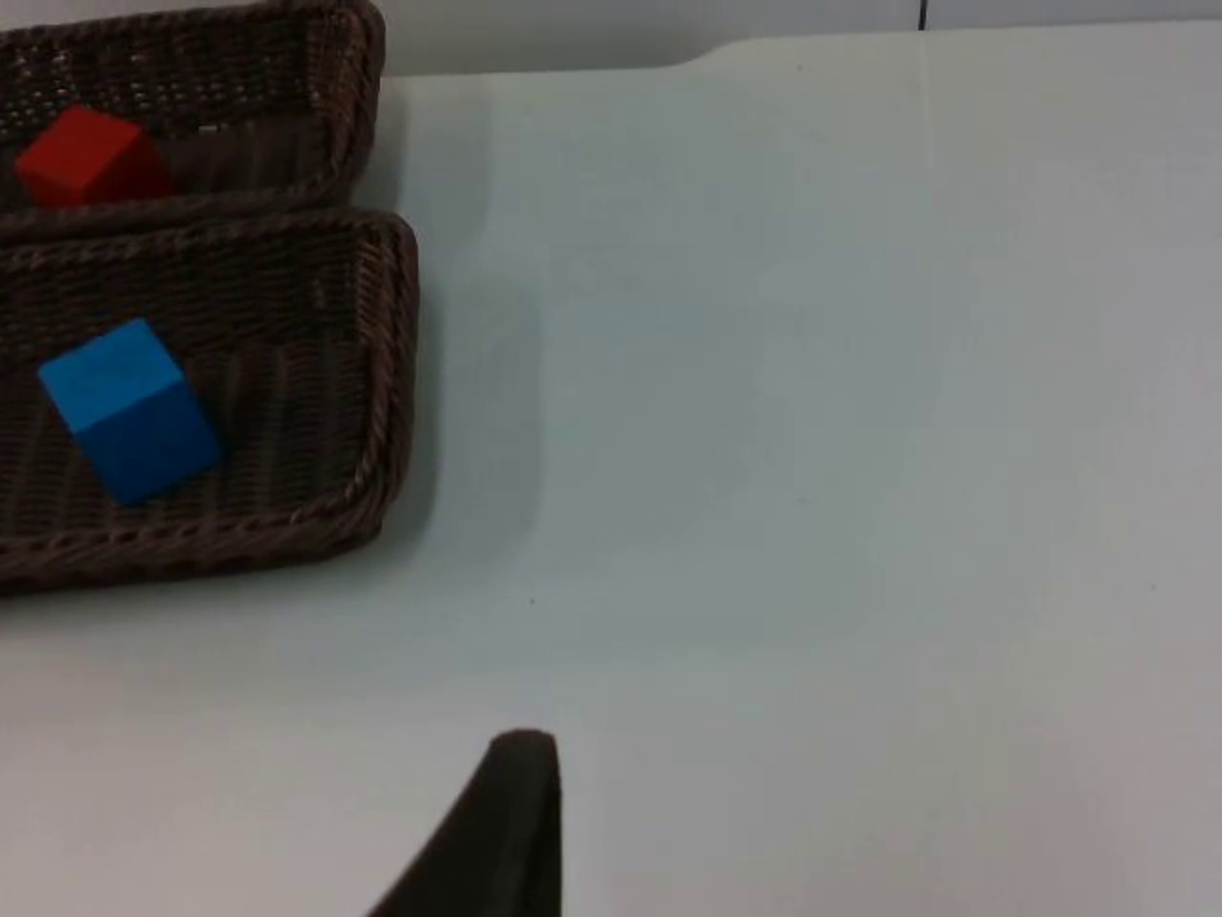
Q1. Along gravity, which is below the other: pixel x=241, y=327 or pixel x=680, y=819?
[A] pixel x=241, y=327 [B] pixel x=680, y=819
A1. B

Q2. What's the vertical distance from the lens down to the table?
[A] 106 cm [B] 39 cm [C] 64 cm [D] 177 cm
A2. B

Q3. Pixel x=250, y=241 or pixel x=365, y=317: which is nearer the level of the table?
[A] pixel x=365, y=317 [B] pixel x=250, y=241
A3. A

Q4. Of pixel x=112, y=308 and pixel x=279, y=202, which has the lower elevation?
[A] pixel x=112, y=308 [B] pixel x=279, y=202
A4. A

